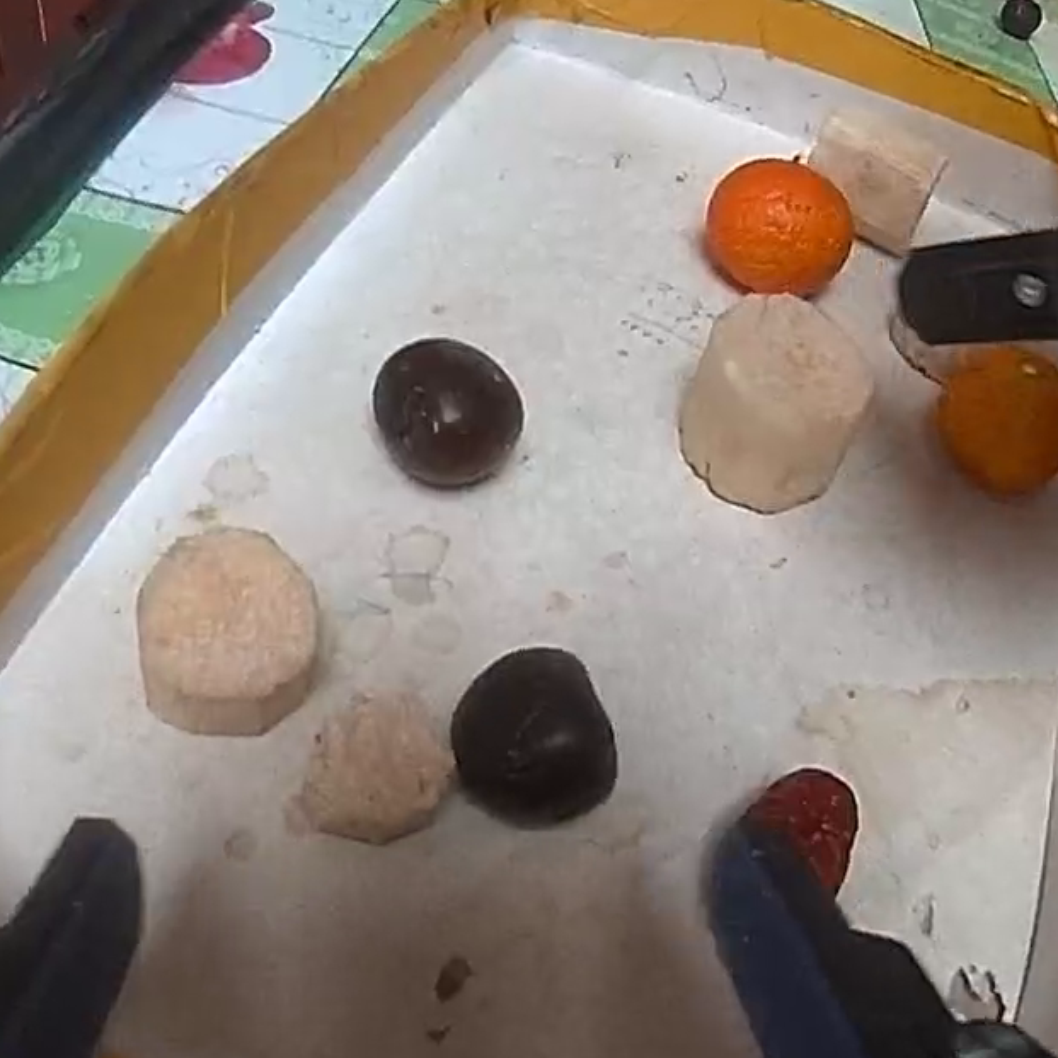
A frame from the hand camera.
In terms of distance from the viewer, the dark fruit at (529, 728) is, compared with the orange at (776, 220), closer.
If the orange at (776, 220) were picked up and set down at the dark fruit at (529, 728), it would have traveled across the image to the left.
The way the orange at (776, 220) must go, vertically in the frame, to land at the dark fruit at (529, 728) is down.
